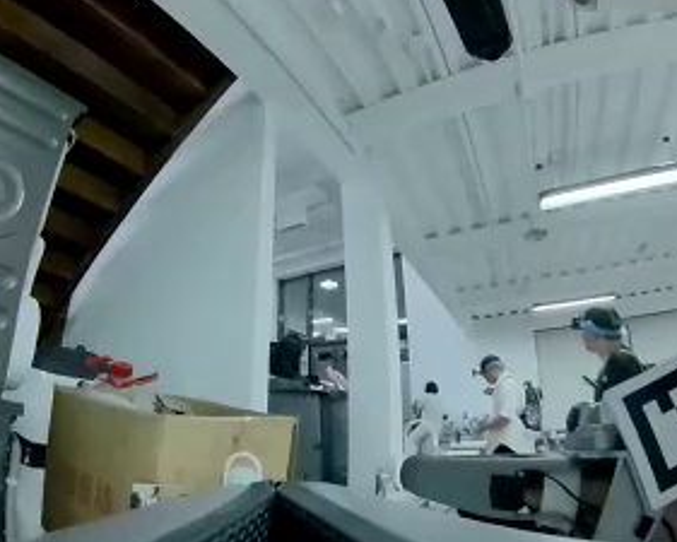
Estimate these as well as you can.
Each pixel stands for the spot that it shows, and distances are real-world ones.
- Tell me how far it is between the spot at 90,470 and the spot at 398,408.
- 167.5 centimetres.
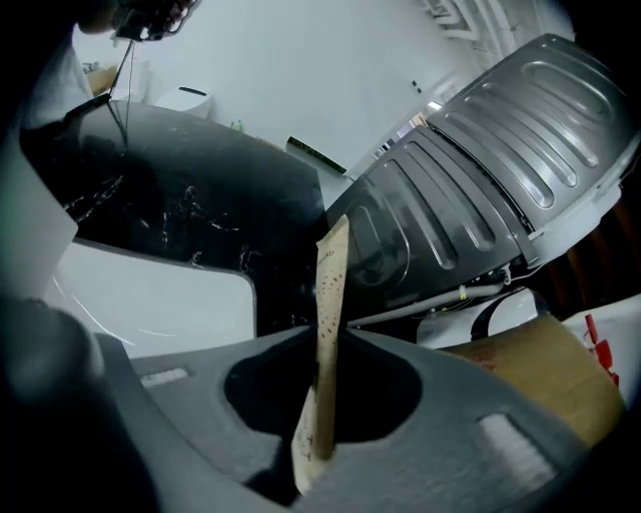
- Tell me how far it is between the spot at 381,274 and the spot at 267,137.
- 197.4 centimetres.
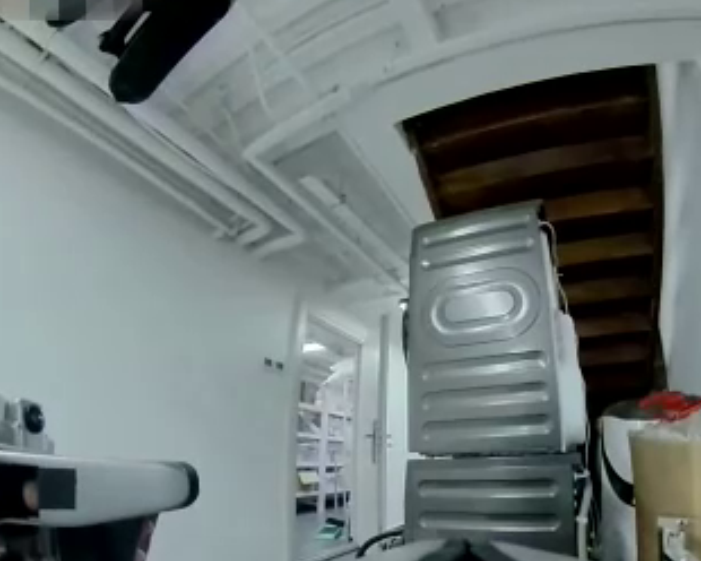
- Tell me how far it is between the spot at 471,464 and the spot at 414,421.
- 22.7 centimetres.
